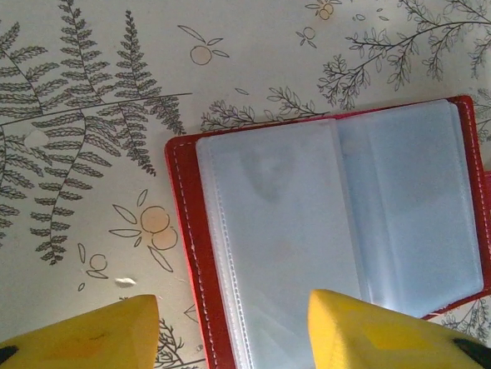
What is the separation between the fingertips and the card holder at column 353, row 206, in metres? 0.073 m
